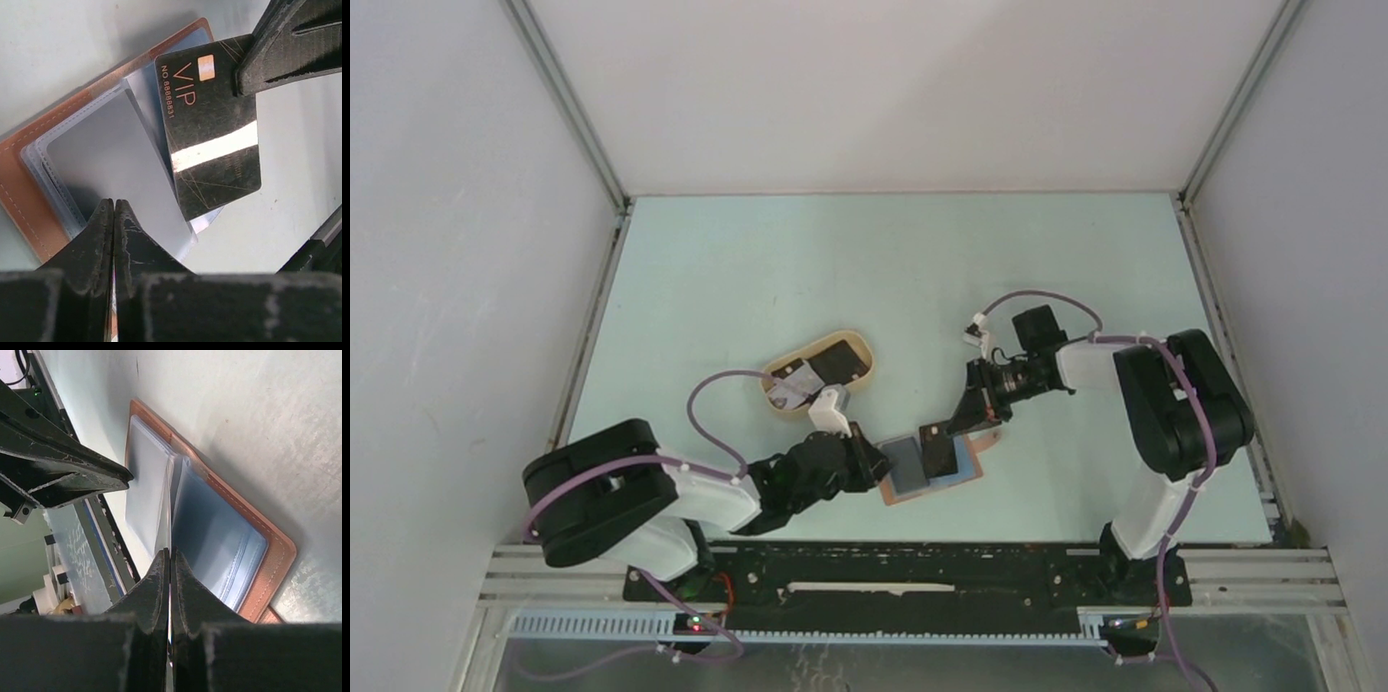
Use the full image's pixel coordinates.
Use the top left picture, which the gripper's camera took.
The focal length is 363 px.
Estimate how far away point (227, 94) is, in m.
0.180
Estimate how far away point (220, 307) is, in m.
0.032
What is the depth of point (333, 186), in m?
0.368
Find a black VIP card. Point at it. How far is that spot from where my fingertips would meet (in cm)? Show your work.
Where the fingertips would meet: pixel (114, 209), depth ≈ 14.9 cm
Black VIP card: pixel (210, 131), depth ≈ 18.2 cm
Ahead = object depth - fingertip depth = 18.2 - 14.9 = 3.3 cm
Right of the fingertips ≈ 4.8 cm
Down from the fingertips ≈ -3.5 cm
Distance = sqrt(ahead^2 + right^2 + down^2) = sqrt(3.3^2 + 4.8^2 + (-3.5)^2) = 6.8 cm
